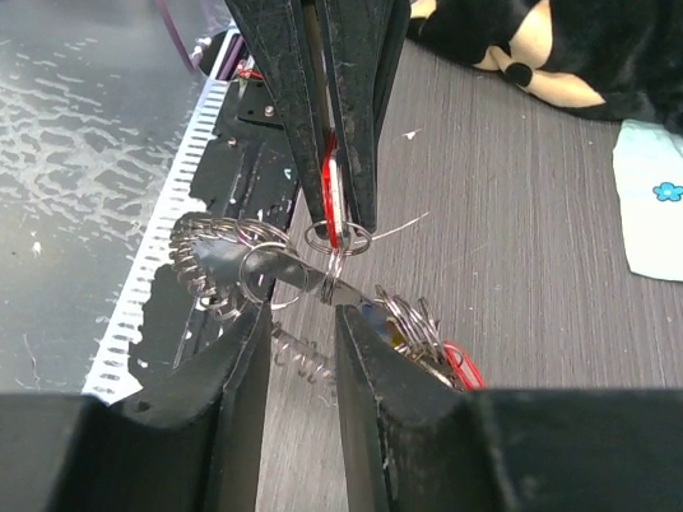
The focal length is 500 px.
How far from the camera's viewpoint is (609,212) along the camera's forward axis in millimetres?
500

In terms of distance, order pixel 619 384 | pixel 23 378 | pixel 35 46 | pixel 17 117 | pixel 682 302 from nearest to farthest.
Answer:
pixel 23 378 → pixel 619 384 → pixel 682 302 → pixel 17 117 → pixel 35 46

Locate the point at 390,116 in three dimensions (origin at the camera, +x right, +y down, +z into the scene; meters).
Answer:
(0.052, -0.150, 0.542)

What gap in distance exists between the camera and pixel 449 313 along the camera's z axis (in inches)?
17.37

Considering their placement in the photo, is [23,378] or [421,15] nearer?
[23,378]

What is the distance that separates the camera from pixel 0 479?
3.0 cm

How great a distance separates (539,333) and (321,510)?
231mm

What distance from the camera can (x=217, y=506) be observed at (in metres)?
0.06

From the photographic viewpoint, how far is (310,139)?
128 millimetres

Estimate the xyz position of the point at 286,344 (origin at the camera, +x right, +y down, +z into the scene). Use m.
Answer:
(-0.046, 0.073, 0.411)

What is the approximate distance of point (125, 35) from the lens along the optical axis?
0.58 metres

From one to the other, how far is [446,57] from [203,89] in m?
0.28

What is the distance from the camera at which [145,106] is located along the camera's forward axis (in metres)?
0.53

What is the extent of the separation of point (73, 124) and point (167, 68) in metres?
0.12

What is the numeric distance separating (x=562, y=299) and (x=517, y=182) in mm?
127

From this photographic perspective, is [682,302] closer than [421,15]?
Yes

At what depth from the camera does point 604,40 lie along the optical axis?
0.49 metres

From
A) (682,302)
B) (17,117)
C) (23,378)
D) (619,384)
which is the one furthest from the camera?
(17,117)

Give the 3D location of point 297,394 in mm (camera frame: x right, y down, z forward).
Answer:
(-36, 111, 402)

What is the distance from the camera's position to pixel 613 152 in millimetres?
532

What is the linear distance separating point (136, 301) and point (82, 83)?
0.28 meters

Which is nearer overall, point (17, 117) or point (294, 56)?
point (294, 56)

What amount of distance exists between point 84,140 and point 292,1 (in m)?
0.47
